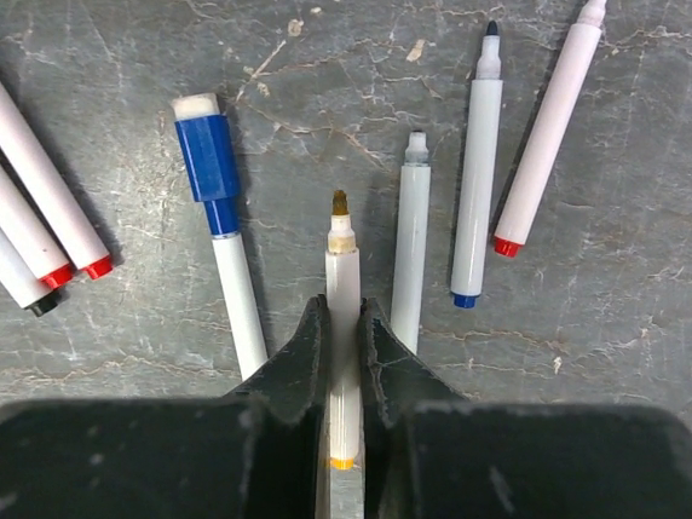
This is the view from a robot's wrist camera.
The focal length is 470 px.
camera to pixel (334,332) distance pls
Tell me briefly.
The depth at pixel (334,332) is 5.2 inches.
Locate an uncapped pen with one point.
(344,265)
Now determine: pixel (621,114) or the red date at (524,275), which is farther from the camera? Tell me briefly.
No red date in view, so I can't say.
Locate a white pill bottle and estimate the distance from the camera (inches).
I'd need a view that shows the white pill bottle, and this one doesn't.
